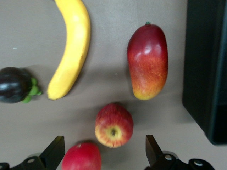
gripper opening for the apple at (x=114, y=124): 6.4 cm.
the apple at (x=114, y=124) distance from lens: 22.5 cm.
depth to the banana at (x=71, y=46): 21.0 cm.
